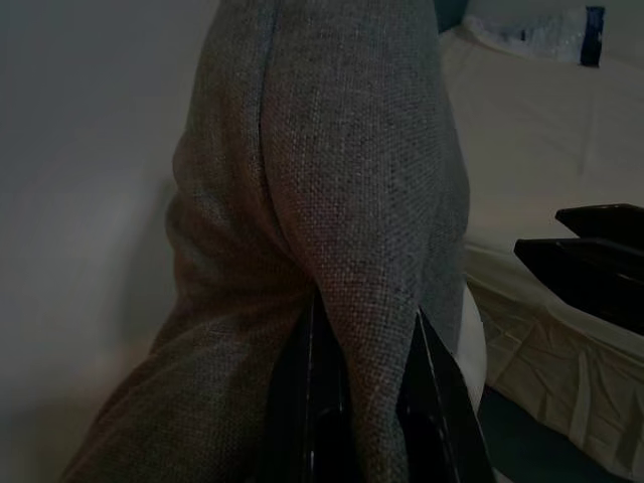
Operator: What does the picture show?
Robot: A dim, close-up view of dark gripper fingers at a piece of grey-brown cloth, with a pale covered surface and another dark object to the right.
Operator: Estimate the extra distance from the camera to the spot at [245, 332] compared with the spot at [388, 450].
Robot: 4.7 cm
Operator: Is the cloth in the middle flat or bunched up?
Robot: It is bunched up, with folds in it.
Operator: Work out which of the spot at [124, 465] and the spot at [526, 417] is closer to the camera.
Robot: the spot at [124, 465]
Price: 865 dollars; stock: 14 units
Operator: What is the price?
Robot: 865 dollars
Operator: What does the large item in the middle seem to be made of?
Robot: It seems to be made of woven fabric.
